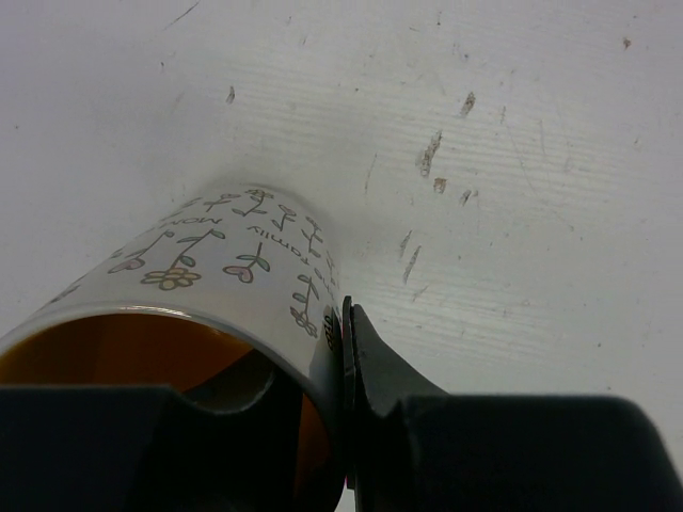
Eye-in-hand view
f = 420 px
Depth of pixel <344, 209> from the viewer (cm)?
approximately 19.8 cm
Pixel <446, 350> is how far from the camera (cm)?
approximately 21.9 cm
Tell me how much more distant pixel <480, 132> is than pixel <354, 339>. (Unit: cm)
approximately 7.7 cm
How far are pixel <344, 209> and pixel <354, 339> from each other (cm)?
approximately 9.9 cm
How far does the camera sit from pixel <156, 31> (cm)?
approximately 17.7 cm
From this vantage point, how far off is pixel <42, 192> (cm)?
approximately 19.9 cm
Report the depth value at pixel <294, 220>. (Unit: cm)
approximately 16.6 cm
